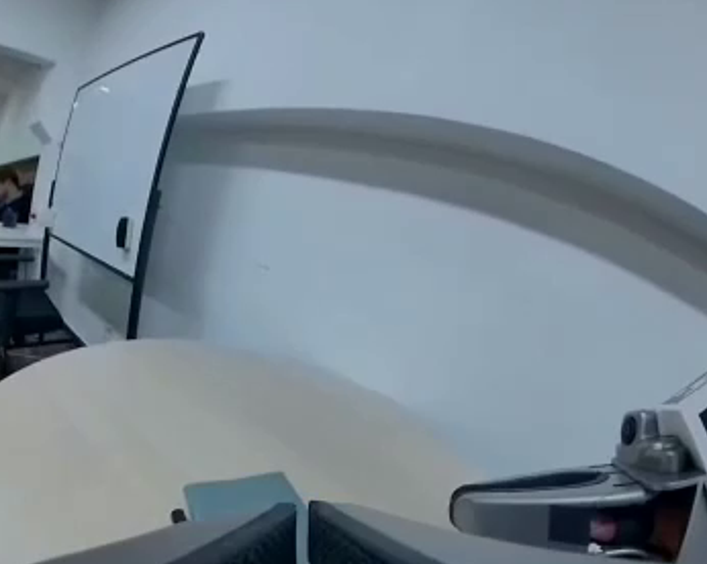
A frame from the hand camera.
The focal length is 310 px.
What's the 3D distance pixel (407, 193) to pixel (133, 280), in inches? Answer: 37.1in
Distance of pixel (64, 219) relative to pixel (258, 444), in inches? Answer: 66.8in
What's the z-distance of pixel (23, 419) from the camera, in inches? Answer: 10.8in
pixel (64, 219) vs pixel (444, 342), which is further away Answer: pixel (64, 219)
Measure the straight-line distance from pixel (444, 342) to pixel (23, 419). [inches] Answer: 37.3in
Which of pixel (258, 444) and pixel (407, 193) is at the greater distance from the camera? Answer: pixel (407, 193)
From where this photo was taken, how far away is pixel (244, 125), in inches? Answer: 45.2in
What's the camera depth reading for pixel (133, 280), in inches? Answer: 36.5in
